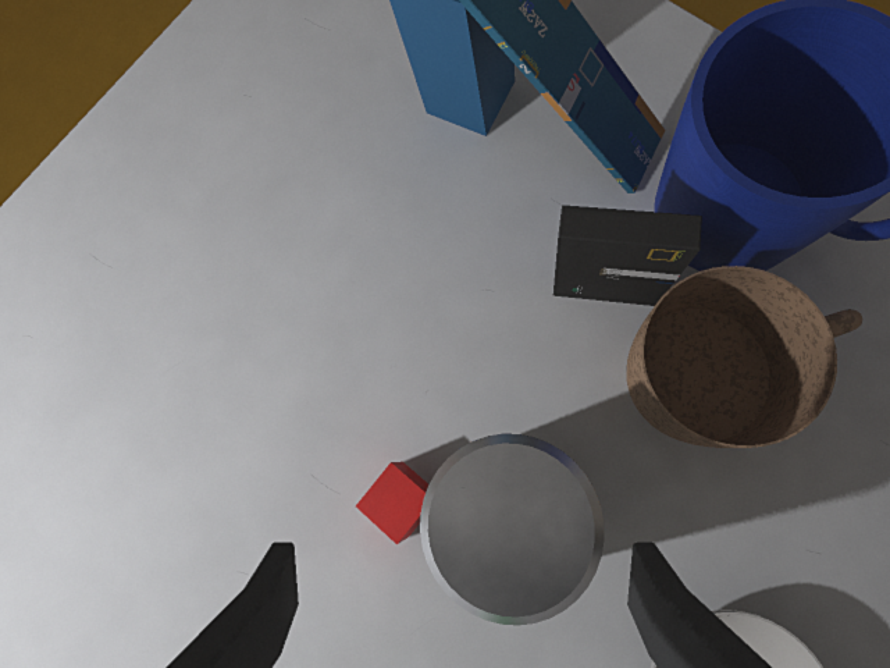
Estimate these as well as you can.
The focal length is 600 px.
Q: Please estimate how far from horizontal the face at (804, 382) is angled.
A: 89°
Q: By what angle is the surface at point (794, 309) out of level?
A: 90°
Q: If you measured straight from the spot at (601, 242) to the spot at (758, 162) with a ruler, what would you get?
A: 0.160 meters
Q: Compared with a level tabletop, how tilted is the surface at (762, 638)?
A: 40°
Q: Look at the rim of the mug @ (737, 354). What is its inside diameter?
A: 0.081 meters
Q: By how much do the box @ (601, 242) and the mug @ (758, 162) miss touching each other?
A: 0.014 meters
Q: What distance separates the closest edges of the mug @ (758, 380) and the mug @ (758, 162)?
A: 0.015 meters
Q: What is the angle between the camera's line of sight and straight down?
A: 14°
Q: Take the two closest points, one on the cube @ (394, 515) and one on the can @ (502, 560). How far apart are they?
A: 0.008 meters
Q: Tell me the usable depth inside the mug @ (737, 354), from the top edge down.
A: 0.069 meters
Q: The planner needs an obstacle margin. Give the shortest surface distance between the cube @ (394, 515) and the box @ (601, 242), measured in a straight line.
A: 0.135 meters
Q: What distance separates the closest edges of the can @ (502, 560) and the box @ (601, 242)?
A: 0.088 meters
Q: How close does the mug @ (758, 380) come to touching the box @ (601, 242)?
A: 0.004 meters
